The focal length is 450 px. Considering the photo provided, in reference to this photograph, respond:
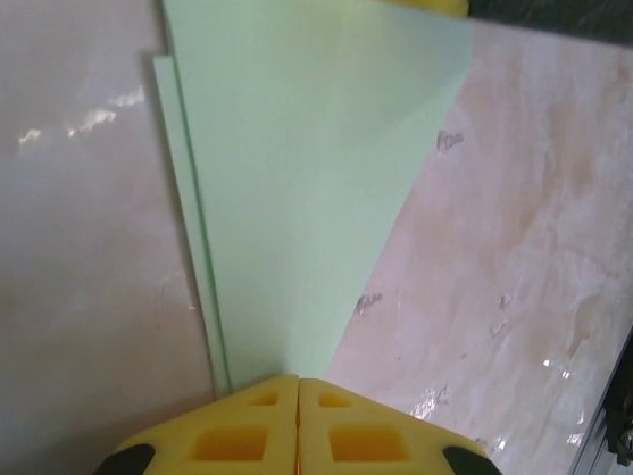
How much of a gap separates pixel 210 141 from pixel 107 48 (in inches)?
0.83

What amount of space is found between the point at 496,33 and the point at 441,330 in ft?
0.305

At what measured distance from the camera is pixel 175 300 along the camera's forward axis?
2.97 inches

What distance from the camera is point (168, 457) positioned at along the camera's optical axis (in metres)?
0.060

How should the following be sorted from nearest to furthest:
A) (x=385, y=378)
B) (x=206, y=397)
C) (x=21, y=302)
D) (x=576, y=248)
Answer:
(x=21, y=302) < (x=206, y=397) < (x=385, y=378) < (x=576, y=248)

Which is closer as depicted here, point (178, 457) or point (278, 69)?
point (178, 457)

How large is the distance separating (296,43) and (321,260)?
0.146ft

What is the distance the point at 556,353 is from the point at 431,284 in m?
0.123

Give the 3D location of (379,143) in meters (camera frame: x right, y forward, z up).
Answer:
(0.015, 0.107, 0.022)

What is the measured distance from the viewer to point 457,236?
0.452ft

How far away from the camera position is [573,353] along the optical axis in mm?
233

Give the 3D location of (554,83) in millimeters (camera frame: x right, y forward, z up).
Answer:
(92, 175, 60)

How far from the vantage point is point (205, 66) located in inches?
2.90

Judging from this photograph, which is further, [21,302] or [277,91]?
[277,91]

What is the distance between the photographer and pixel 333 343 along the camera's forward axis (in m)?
0.104

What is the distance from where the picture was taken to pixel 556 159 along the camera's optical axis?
18.5 centimetres

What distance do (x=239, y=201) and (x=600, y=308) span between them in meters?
0.250

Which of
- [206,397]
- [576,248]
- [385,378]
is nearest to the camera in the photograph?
[206,397]

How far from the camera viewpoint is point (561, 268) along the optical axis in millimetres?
205

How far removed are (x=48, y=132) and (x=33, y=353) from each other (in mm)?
31

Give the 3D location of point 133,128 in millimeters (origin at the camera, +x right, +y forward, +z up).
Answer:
(-28, 67, 17)

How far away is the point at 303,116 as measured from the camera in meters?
0.090
